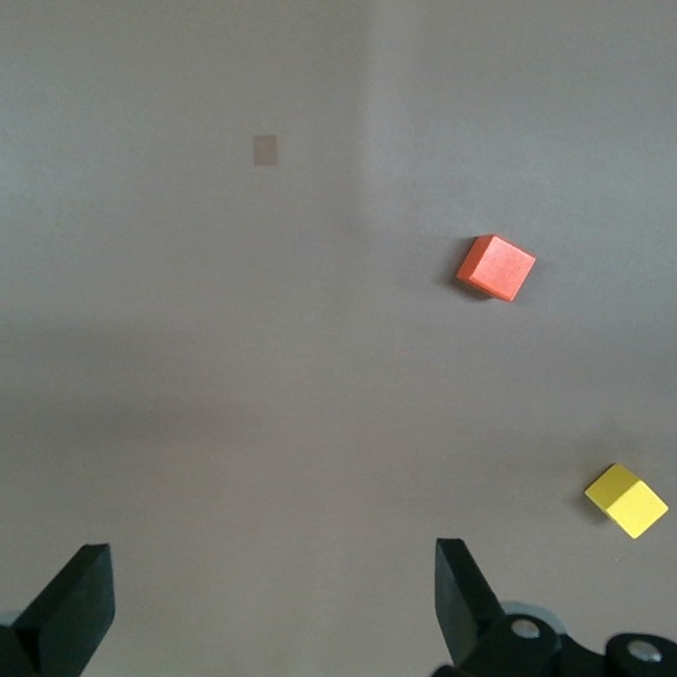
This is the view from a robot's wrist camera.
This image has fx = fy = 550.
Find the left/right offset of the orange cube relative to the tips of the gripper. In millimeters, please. Right: 187 millimetres
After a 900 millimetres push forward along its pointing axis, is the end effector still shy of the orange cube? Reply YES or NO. NO
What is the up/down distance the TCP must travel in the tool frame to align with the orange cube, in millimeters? Up: 105 millimetres
